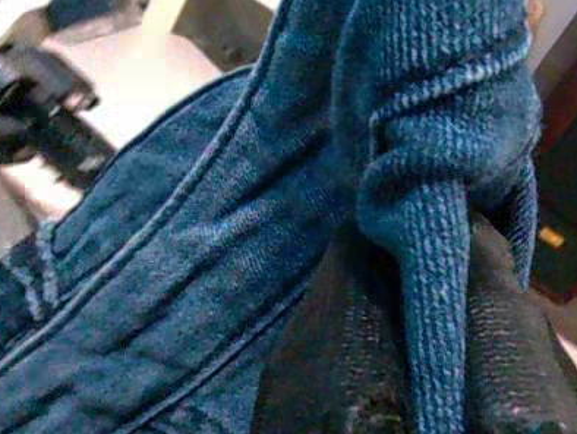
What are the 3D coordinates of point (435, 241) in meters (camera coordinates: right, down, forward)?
(0.016, 0.003, 0.063)

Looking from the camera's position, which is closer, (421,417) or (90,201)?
(421,417)

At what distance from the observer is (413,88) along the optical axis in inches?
2.67

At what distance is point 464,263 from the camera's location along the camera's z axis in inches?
2.49

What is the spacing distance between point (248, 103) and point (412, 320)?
62 millimetres

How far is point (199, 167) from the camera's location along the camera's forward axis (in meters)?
0.121

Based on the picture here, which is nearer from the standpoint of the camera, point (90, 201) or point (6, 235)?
point (90, 201)

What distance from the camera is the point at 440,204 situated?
0.064 meters

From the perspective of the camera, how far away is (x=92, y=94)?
0.360 meters

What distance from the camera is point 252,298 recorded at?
11.6cm

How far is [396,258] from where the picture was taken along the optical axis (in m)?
0.068

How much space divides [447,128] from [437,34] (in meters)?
0.011

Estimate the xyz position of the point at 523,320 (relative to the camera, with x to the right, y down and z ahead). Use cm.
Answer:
(2.5, 1.1, 6.2)

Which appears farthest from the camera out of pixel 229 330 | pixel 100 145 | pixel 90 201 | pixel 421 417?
pixel 100 145

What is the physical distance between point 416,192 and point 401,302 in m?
0.012

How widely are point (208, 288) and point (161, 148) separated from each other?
5.4 centimetres

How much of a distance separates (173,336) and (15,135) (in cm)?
26.7

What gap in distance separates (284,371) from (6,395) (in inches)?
4.53

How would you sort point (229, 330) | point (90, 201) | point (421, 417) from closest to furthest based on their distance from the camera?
point (421, 417) → point (229, 330) → point (90, 201)

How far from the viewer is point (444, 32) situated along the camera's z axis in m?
0.066

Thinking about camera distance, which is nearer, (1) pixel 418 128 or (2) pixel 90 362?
(1) pixel 418 128

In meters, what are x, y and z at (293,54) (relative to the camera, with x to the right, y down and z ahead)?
(0.001, -0.027, 0.097)

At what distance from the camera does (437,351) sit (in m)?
0.060
